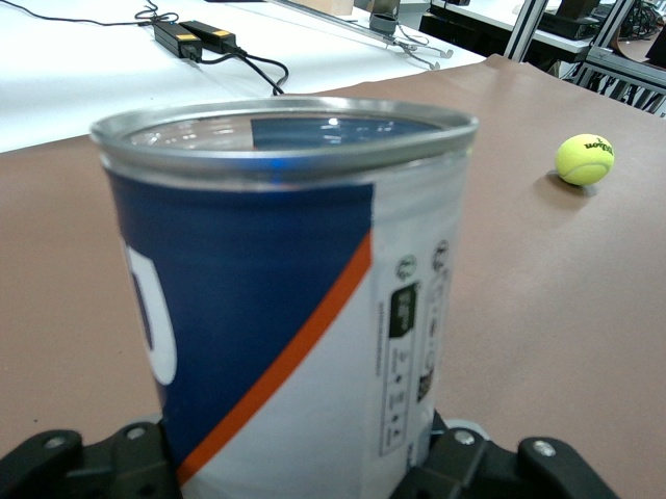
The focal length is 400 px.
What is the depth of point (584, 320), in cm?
35.5
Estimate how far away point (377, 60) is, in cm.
87.4
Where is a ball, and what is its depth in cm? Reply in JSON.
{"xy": [584, 160], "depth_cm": 52.2}
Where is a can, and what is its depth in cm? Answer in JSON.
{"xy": [287, 224], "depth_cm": 6.9}
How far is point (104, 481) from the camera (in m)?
0.10
